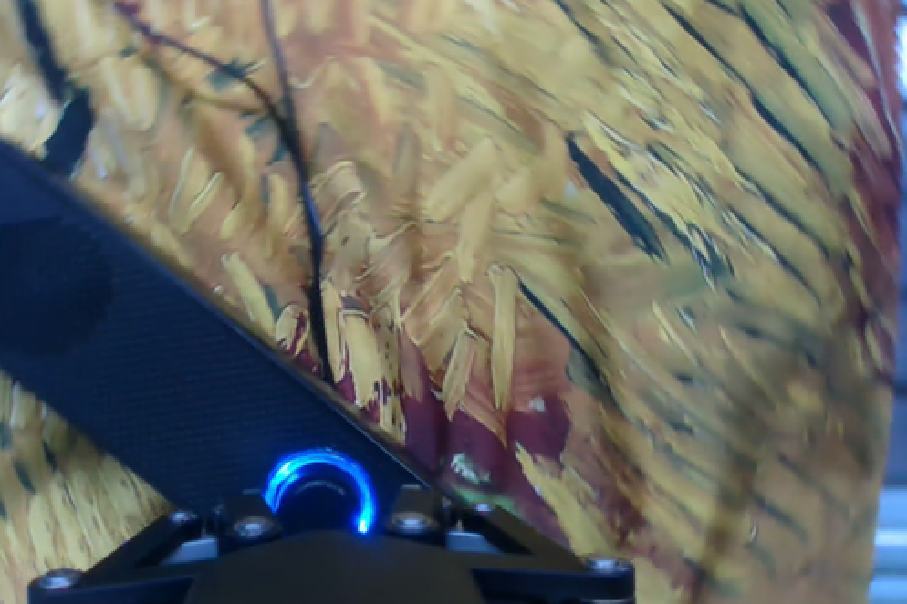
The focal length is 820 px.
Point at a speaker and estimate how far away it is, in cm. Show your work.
Pixel: (135, 354)
Opposite edges: (95, 441), (209, 296)
Size in pixels = √((209 - 95)² + (441 - 296)²) = 184 px
True size ≈ 6.0 cm
Distance from the camera = focal length × true size / size in pixels = 820 × 6.0 / 184 = 26.7 cm
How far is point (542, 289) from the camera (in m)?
0.337
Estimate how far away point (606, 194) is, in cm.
34.0
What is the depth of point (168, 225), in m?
0.319
